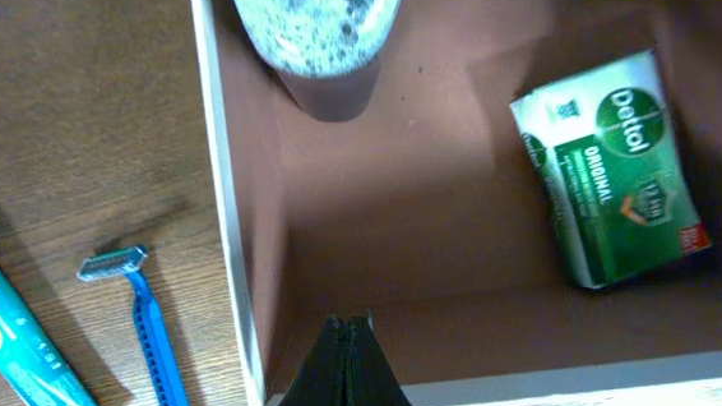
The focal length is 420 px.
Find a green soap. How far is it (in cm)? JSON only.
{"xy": [610, 170], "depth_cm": 17.2}
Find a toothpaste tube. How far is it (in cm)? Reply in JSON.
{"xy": [4, 331], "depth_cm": 19.3}
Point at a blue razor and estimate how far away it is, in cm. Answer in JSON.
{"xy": [143, 331], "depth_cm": 19.9}
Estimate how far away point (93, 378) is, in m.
0.21
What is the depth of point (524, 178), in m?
0.20
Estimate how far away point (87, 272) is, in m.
0.20
